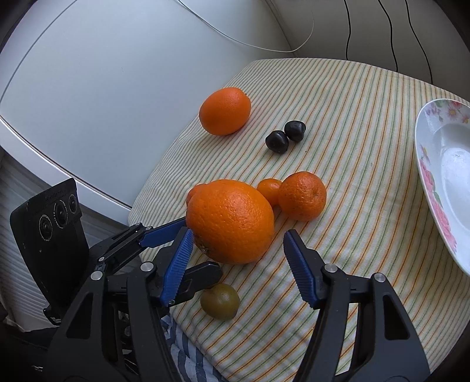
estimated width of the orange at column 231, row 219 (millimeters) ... 61
